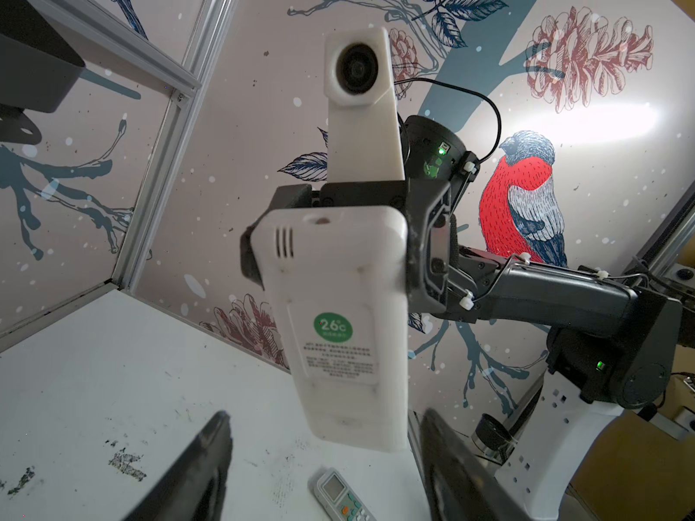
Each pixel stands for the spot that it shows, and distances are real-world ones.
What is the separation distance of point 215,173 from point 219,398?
40.8cm

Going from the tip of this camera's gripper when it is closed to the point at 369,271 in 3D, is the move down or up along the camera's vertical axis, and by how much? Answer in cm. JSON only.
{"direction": "up", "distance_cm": 4.6}

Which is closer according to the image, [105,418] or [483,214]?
[105,418]

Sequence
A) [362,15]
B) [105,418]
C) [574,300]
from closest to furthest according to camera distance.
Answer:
[574,300]
[105,418]
[362,15]

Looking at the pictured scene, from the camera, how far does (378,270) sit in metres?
0.09

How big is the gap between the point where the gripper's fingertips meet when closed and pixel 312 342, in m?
0.03

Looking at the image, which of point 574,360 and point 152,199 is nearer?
point 574,360

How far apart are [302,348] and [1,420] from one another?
1.426 ft

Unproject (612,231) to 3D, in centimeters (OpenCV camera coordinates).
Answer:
(56.8, -5.9, 68.2)

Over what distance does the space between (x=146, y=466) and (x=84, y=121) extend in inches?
17.31

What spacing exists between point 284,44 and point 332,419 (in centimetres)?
61.3

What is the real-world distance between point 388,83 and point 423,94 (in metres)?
0.49

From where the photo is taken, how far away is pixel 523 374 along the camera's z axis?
77.5 centimetres

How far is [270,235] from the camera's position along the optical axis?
3.76 inches

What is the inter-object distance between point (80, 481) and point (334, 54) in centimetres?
45.6

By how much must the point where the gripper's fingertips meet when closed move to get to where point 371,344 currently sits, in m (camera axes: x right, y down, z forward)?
(0.017, -0.020, 0.015)

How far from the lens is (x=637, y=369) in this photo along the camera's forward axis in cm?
32.3

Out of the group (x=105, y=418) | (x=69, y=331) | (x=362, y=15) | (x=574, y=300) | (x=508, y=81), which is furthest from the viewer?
(x=508, y=81)

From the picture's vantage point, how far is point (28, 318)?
427 mm

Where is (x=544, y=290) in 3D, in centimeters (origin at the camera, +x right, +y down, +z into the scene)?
(18.5, 2.6, 29.7)

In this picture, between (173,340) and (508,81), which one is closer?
(173,340)

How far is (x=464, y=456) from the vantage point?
2.96 inches

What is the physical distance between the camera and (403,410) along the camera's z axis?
5.35 inches

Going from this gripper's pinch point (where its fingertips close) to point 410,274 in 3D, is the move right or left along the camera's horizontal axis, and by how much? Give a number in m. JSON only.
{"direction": "right", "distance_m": 0.028}

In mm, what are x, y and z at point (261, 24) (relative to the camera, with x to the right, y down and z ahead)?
(-163, -413, 527)

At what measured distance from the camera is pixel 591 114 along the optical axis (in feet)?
2.00

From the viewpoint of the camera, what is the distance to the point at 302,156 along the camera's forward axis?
0.59 metres
